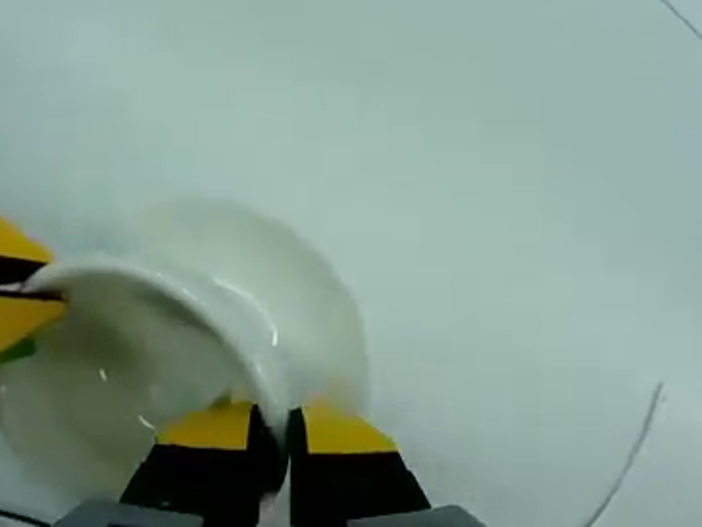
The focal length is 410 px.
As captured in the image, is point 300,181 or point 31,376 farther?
point 300,181

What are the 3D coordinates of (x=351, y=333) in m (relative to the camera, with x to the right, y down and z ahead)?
(0.001, 0.030, 0.171)

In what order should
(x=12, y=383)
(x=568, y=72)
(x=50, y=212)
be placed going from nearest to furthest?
(x=12, y=383)
(x=50, y=212)
(x=568, y=72)

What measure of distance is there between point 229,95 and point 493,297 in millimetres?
151

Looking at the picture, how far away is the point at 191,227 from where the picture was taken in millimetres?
167

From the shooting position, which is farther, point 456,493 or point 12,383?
point 456,493

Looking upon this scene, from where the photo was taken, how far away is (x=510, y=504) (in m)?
0.176

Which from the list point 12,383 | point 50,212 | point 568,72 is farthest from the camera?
point 568,72

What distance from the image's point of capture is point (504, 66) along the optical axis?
0.587ft

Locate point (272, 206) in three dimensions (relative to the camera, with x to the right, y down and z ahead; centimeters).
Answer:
(-3.3, -2.4, 17.0)

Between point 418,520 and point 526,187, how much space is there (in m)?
0.156

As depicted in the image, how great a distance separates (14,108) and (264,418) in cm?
21.7

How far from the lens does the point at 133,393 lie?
0.118 m

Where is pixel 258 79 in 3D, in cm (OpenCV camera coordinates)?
(-4.1, -8.5, 17.0)

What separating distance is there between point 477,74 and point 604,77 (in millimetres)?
88

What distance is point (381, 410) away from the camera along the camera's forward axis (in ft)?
0.565

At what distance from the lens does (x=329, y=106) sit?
0.565 ft

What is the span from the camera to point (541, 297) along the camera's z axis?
7.02 inches

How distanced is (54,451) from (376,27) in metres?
0.232

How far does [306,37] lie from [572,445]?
0.249 meters

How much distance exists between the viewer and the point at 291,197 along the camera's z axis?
17.0 centimetres

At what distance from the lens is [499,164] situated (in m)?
0.178

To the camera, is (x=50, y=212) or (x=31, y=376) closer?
(x=31, y=376)
